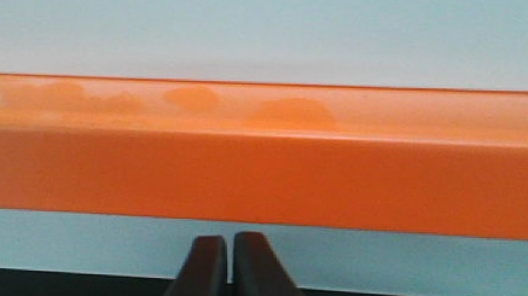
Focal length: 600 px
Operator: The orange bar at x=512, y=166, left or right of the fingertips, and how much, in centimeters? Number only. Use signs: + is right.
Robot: +5.4
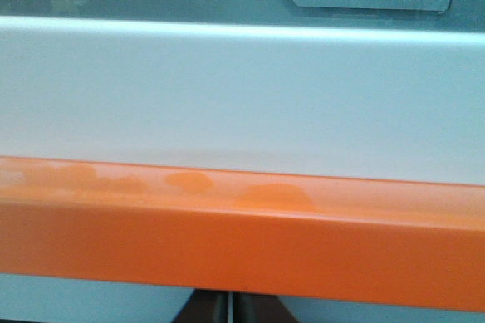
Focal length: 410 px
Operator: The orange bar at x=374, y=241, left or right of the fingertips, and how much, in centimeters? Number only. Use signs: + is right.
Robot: +3.1
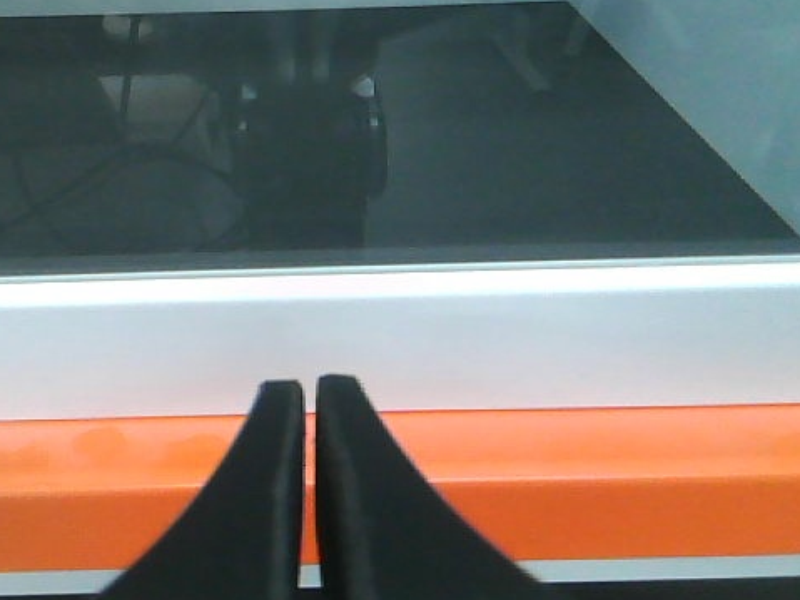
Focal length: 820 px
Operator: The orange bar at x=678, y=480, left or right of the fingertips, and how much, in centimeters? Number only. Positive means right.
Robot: +7.9
